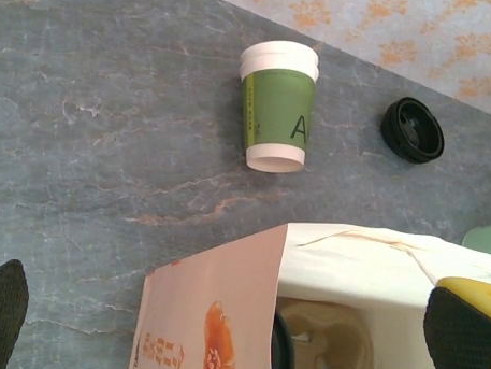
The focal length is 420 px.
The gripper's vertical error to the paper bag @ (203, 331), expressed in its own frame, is 101 millimetres down.
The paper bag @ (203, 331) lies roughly 126 millimetres from the fingertips.
